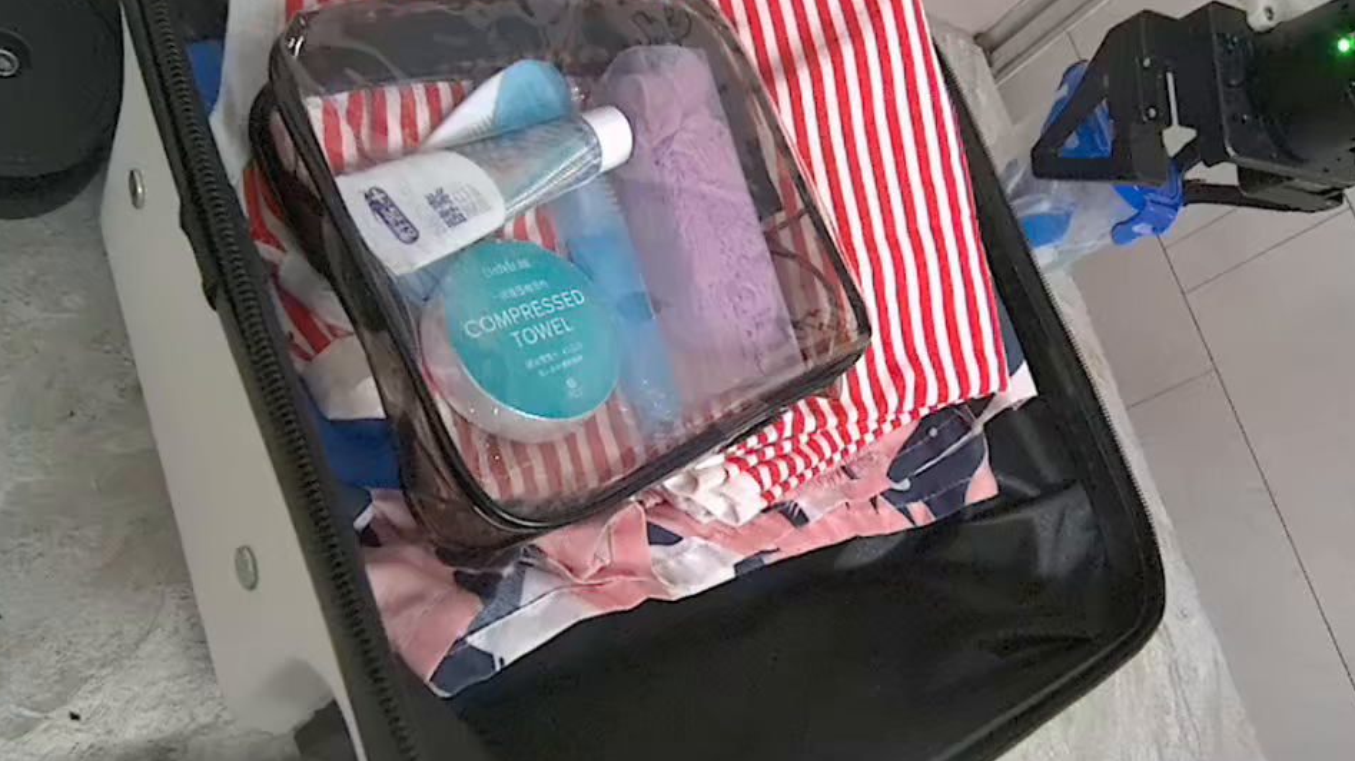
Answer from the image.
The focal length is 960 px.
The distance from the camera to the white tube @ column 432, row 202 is twenty-eight centimetres.
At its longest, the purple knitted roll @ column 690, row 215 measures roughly twelve centimetres.
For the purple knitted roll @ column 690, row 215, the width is five centimetres.
